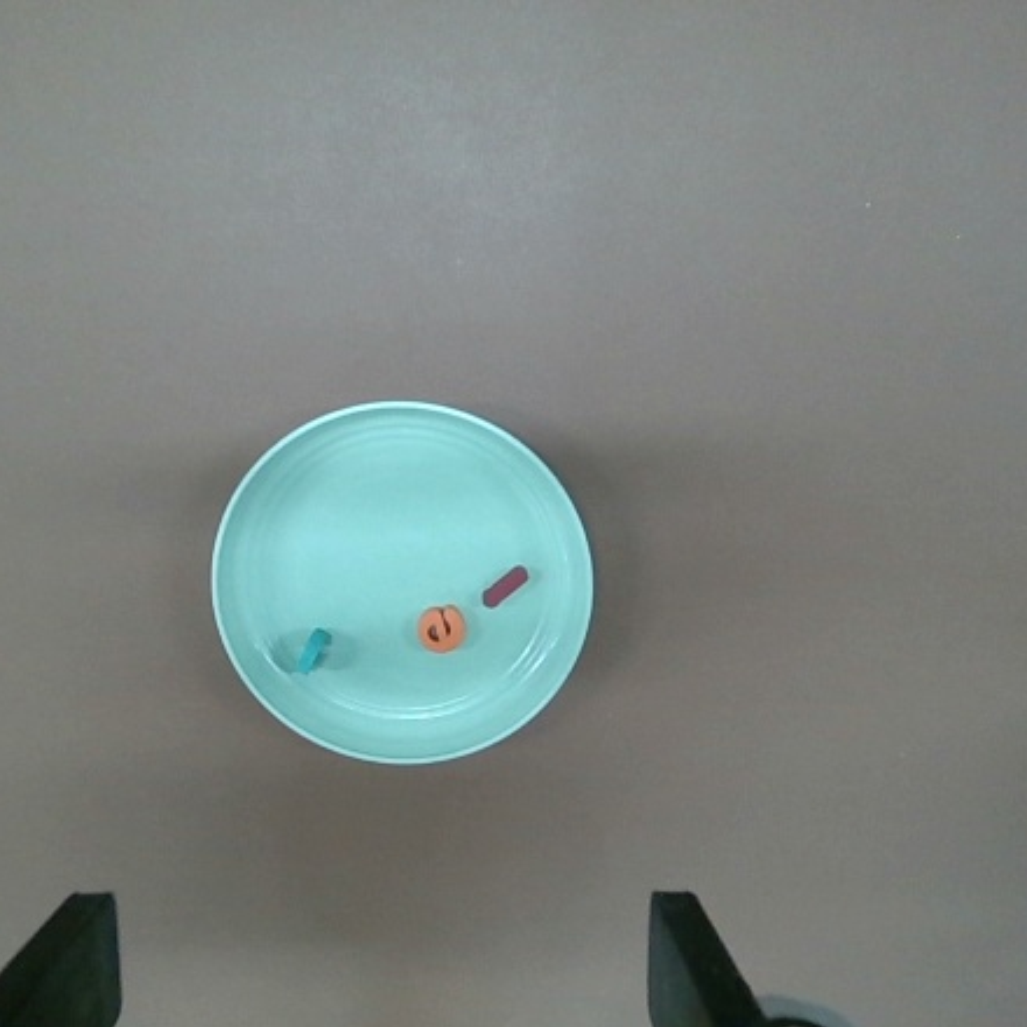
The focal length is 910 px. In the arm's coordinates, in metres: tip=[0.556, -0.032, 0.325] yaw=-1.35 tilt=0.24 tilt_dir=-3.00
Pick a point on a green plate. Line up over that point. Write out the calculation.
Green plate: at (386, 512)
Going straight down, the gripper lands at: (433, 488)
Gap right in the image: about -0.025 m
Gap up in the image: about -0.012 m
Image right, in the arm's axes = (cos(yaw), sin(yaw)) = (cos(-1.35), sin(-1.35)) = (0.219, -0.976)
Image up, in the arm's axes = (-sin(yaw), cos(yaw)) = (0.976, 0.219)
Move = gap right * image right + gap up * image up = -0.025 * (0.219, -0.976) + (-0.012) * (0.976, 0.219) = (-0.017, 0.022) m
Target = tip + move = (0.556, -0.032) + (-0.017, 0.022) = (0.539, -0.010) m
Distance to move = sqrt((-0.017)^2 + 0.022^2) = 0.028 m
Lined up before the move (within 0.02 m)? 0.028 >= 0.02, so no
